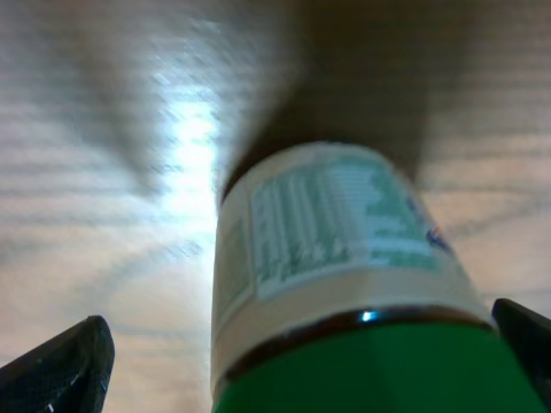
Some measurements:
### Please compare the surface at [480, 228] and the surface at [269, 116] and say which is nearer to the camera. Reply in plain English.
The surface at [269, 116] is the nearer one.

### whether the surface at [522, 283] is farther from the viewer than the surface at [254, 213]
yes

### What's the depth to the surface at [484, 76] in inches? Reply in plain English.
The depth is 4.0 inches.

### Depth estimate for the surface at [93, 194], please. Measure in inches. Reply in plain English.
Maybe 4.6 inches.

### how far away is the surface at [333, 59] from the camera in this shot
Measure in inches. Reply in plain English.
Roughly 3.8 inches from the viewpoint.

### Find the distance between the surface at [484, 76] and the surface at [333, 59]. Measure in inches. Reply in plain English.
Around 1.7 inches, point to point.

